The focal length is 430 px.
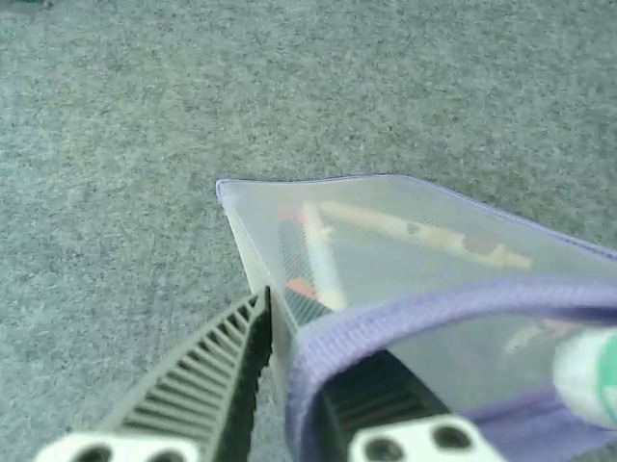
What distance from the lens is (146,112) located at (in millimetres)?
301

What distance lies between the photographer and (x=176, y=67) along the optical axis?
31.2 centimetres

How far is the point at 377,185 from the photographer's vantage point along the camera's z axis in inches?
11.47

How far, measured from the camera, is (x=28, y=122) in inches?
11.50

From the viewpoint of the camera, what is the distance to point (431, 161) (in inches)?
12.11

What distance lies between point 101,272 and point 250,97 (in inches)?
6.06

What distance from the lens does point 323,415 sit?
0.094 metres

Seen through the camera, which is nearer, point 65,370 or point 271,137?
point 65,370

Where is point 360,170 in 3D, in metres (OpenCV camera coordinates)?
(0.037, -0.042, 0.300)

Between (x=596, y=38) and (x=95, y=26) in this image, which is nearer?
(x=95, y=26)

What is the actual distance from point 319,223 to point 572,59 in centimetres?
25.1

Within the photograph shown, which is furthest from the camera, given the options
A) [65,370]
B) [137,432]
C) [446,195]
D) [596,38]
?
[596,38]

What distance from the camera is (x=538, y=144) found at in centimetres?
31.8

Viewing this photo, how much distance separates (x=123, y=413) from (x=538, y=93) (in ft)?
1.154

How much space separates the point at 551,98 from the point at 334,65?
0.545 feet

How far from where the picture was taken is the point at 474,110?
322mm

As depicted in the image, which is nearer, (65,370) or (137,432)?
(137,432)

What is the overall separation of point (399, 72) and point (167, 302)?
232 millimetres

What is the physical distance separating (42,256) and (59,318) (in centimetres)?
4.0

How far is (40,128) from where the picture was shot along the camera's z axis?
29.2 cm

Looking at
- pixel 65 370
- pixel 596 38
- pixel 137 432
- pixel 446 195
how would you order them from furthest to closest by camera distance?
pixel 596 38
pixel 446 195
pixel 65 370
pixel 137 432

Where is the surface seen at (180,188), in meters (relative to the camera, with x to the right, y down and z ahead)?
(-0.083, -0.028, 0.288)

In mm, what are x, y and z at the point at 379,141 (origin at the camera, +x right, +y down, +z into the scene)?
(51, -64, 309)
